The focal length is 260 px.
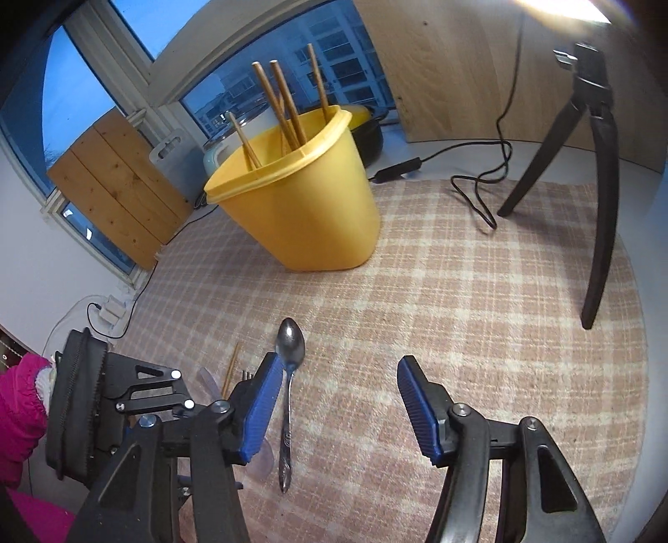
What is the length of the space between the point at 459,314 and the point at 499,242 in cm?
9.0

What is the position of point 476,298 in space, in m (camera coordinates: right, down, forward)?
(0.120, 0.007, 0.198)

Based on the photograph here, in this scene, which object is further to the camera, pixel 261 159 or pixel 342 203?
pixel 261 159

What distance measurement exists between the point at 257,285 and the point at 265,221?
125 mm

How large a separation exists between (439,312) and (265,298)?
200 mm

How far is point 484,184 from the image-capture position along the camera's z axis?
10.25 inches

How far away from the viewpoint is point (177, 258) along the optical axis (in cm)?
51.1

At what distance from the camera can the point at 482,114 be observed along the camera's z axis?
0.920 ft

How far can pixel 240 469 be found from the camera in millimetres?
194

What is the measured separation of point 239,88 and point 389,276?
627 mm

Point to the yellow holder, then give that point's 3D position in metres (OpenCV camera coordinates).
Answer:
(301, 205), at (-0.028, -0.068, 0.195)

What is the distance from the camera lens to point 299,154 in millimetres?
157

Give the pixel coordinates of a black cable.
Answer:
[475,198]

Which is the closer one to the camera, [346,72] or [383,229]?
[383,229]

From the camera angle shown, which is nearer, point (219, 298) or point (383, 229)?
point (383, 229)

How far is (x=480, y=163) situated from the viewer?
0.935 ft

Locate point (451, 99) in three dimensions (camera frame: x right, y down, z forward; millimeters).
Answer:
(177, -294, 285)

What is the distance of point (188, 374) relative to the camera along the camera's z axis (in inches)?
11.56

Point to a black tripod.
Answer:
(602,176)

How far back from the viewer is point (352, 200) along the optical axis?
0.701 feet
